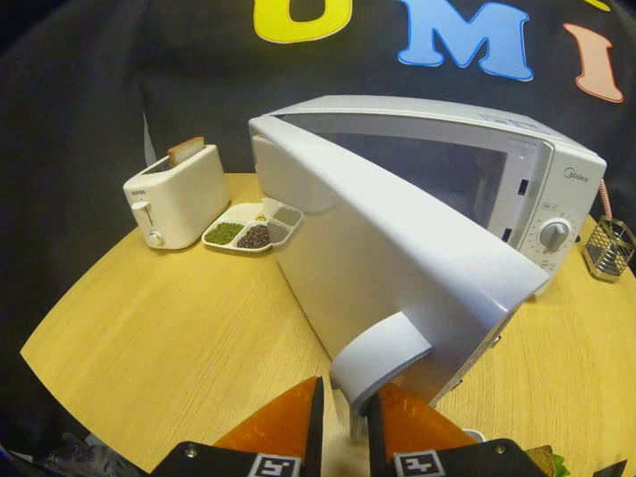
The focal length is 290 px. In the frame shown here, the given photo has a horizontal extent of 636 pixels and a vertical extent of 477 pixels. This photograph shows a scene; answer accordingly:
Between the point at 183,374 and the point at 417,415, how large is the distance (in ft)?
0.971

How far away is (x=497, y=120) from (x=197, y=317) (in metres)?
0.475

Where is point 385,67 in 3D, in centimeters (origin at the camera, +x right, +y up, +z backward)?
(15.1, 49.2, -59.1)

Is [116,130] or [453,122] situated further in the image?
[116,130]

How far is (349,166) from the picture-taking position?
0.164 metres

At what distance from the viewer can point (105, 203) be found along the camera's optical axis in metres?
0.747

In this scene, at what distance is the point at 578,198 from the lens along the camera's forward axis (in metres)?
0.215

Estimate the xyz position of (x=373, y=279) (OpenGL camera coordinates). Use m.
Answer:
(0.026, -0.022, -0.136)

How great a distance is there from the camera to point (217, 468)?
0.175 feet

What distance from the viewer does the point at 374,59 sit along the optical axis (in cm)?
58.4

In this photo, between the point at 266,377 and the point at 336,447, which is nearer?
the point at 336,447

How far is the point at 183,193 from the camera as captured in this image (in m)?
0.477

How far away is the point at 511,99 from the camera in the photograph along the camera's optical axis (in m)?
0.518

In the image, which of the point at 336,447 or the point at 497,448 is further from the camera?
the point at 336,447

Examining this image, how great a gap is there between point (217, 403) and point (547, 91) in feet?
3.085

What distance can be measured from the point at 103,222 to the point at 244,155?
520 millimetres

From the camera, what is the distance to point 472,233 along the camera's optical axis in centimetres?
10.3

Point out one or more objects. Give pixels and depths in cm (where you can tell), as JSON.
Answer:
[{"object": "metal wire holder", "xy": [611, 246]}, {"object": "sandwich", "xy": [544, 461]}, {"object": "white toaster", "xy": [178, 197], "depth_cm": 46.5}, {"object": "white microwave", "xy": [549, 193], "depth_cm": 22.8}, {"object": "wooden table", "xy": [167, 335], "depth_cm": 33.7}]
